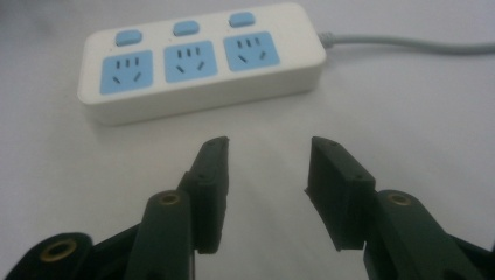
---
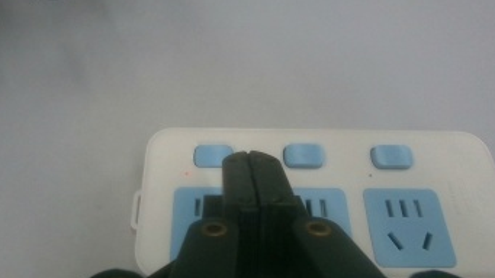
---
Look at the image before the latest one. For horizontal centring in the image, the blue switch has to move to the right.
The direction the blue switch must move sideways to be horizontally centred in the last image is left.
